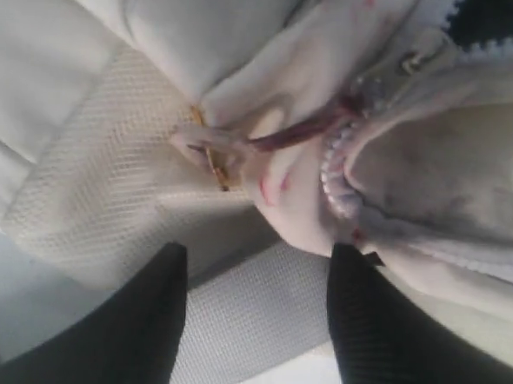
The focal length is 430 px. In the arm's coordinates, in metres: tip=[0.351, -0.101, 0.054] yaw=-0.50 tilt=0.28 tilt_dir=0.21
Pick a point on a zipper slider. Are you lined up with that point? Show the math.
Zipper slider: pixel (383, 84)
Going straight down, the gripper lands at: (251, 251)
Offset right in the picture ~ 0.024 m
Offset up in the picture ~ 0.051 m
Picture right, in the arm's axes = (cos(yaw), sin(yaw)) = (cos(-0.50), sin(-0.50)) = (0.878, -0.479)
Picture up, in the arm's axes = (-sin(yaw), cos(yaw)) = (0.479, 0.878)
Move = offset right * picture right + offset up * picture up = 0.024 * (0.878, -0.479) + 0.051 * (0.479, 0.878) = (0.046, 0.033) m
New position = tip + move = (0.351, -0.101) + (0.046, 0.033) = (0.397, -0.068) m
Distance to move = sqrt(0.046**2 + 0.033**2) = 0.057 m
Lined up (within 0.02 m)? 0.057 >= 0.02, so no
